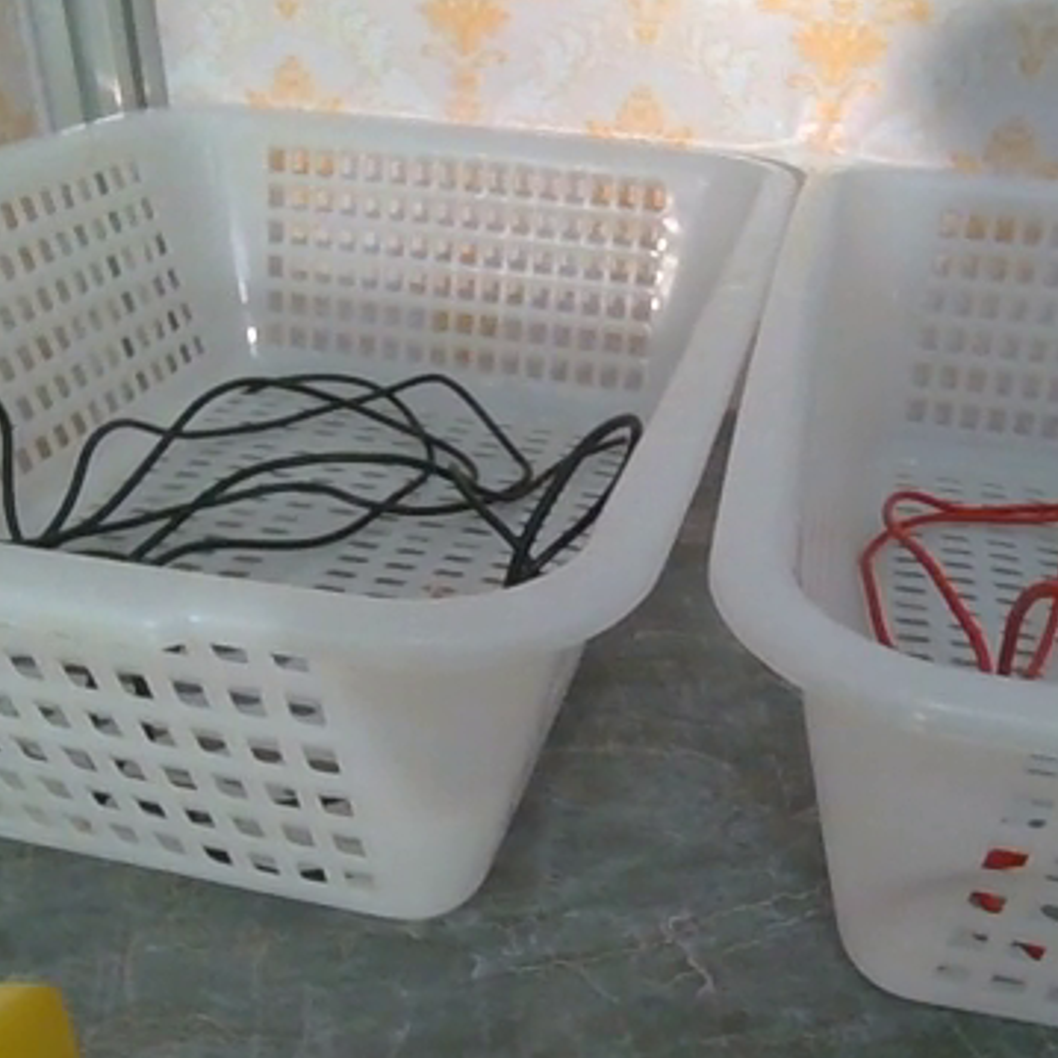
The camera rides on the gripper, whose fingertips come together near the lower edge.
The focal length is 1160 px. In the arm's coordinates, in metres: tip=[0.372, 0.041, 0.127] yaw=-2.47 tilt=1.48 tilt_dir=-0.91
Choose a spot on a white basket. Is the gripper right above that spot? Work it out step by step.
White basket: pixel (316, 729)
Going straight down, the gripper lands: below the image
Error right in the image: about -0.047 m
Error up in the image: about 0.087 m
Image right, in the arm's axes = (cos(yaw), sin(yaw)) = (cos(-2.47), sin(-2.47)) = (-0.783, -0.622)
Image up, in the arm's axes = (-sin(yaw), cos(yaw)) = (0.622, -0.783)
Move = error right * image right + error up * image up = -0.047 * (-0.783, -0.622) + 0.087 * (0.622, -0.783) = (0.091, -0.039) m
Goal = tip + move = (0.372, 0.041) + (0.091, -0.039) = (0.463, 0.002) m
Length of the move = sqrt(0.091^2 + (-0.039)^2) = 0.099 m
Lined up (within 0.02 m)? 0.099 >= 0.02, so no
